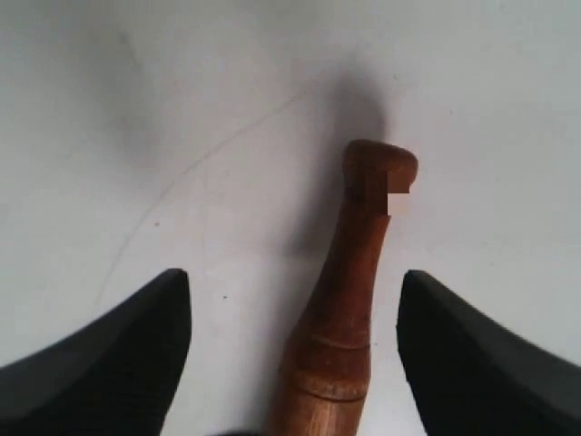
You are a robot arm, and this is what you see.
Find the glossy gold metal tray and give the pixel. The camera can't see the glossy gold metal tray from here.
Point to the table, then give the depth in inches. (x=136, y=136), 6.1 in
